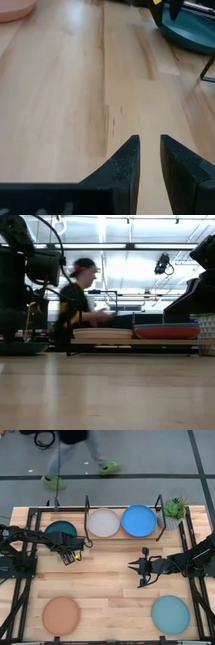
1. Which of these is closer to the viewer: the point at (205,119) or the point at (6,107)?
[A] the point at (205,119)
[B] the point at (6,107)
B
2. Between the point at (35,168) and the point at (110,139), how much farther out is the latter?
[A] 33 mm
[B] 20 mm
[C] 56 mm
A
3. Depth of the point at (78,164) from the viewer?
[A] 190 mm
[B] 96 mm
A
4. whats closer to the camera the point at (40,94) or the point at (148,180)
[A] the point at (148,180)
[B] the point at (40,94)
A
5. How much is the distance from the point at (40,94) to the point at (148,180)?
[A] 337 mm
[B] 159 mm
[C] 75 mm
B
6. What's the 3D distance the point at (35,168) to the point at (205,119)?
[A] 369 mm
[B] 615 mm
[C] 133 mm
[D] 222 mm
D
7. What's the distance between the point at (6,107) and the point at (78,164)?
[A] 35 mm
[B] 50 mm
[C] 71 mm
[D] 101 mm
D
